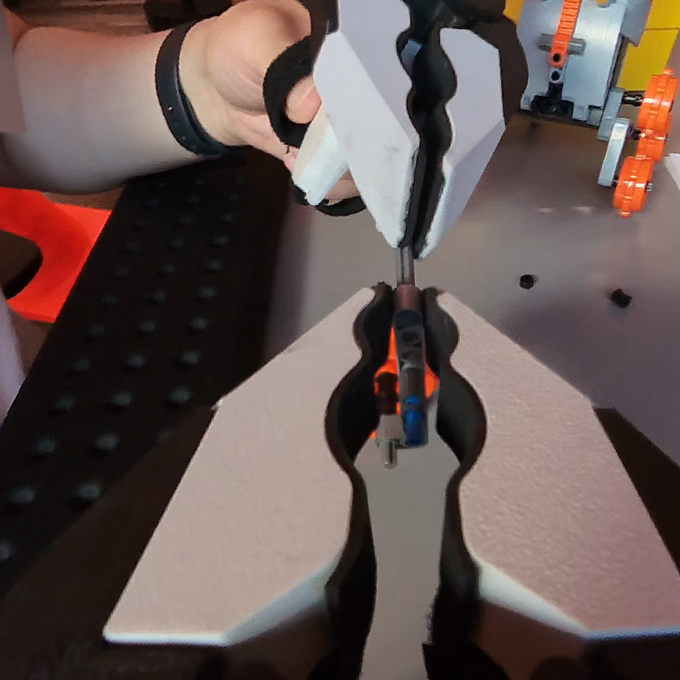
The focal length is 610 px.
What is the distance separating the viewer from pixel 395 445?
172mm

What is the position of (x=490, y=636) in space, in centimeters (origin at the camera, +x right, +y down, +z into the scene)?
(1.8, 3.6, 7.0)

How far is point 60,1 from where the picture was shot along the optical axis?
3069mm

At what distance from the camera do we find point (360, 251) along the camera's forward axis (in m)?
0.35

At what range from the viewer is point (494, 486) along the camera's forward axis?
7.9 centimetres

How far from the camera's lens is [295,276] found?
0.34 m

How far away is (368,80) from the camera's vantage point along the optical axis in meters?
0.16

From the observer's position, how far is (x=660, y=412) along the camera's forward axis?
9.90 inches

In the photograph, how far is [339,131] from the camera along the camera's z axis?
0.17m

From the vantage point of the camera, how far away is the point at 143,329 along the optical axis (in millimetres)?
295

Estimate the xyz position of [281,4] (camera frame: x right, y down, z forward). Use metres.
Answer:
(-0.021, -0.138, 0.255)
